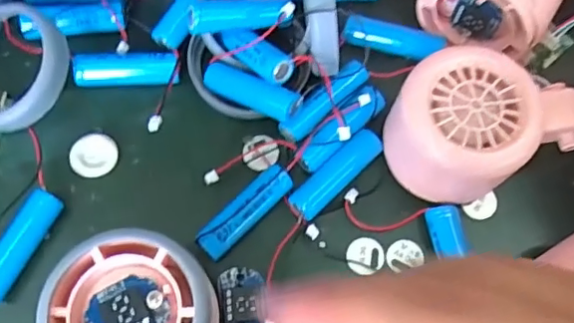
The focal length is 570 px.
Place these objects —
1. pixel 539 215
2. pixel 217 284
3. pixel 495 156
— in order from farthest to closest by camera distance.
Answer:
pixel 539 215
pixel 217 284
pixel 495 156

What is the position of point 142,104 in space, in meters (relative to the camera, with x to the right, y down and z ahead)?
(-0.069, -0.027, 0.272)

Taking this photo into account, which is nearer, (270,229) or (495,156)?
(495,156)

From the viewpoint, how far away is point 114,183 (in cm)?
26.4

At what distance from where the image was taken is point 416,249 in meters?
0.26

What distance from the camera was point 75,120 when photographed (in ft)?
0.88

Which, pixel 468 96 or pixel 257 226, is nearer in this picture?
pixel 468 96

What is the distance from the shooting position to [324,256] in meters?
0.26

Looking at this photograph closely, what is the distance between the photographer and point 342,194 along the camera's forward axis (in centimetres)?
26.1

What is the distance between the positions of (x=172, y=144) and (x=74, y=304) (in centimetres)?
9.5

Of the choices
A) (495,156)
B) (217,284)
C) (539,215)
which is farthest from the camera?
(539,215)

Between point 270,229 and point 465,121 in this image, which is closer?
point 465,121

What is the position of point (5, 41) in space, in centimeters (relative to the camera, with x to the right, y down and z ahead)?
(-14.1, -6.0, 28.5)

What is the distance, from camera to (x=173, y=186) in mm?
269

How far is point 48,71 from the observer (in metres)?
0.25

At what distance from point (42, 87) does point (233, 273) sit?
0.12m

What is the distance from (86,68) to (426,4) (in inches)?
6.43

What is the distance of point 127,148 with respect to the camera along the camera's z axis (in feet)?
0.88

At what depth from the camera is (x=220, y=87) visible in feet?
0.89

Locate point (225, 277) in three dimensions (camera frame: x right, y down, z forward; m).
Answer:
(-0.026, 0.050, 0.246)

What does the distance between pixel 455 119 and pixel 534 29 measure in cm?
6.3

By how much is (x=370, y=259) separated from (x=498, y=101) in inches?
3.45

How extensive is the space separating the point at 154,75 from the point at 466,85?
0.465 feet
